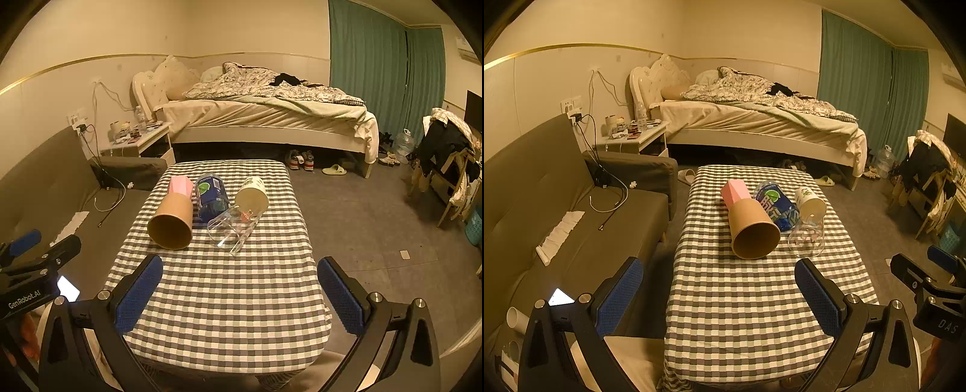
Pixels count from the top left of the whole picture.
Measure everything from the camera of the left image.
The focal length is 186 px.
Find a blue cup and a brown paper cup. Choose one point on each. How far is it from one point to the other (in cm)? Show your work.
Blue cup: pixel (211, 196), depth ≈ 37.0 cm
Brown paper cup: pixel (172, 223), depth ≈ 37.7 cm
Difference in the image plane ≈ 10.4 cm
Depth difference = 37.7 − 37.0 = 0.7 cm
Total distance = √(difference in the image plane² + depth difference²) = √(10.4² + 0.7²) = 10.4 cm
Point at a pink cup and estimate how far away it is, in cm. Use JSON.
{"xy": [180, 185], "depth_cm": 41.8}
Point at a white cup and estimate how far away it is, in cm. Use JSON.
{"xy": [252, 196], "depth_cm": 38.4}
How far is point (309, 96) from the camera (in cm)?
123.4
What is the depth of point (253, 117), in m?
1.33
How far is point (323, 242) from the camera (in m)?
0.96
